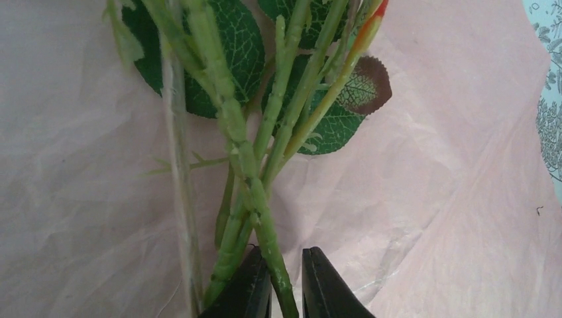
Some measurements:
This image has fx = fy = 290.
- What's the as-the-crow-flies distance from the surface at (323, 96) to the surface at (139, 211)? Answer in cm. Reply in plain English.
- approx 6.1 centimetres
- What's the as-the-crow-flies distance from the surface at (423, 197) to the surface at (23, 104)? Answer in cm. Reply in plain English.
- approx 14.4 centimetres
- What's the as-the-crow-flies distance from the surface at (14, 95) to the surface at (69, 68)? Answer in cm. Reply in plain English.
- approx 1.2 centimetres
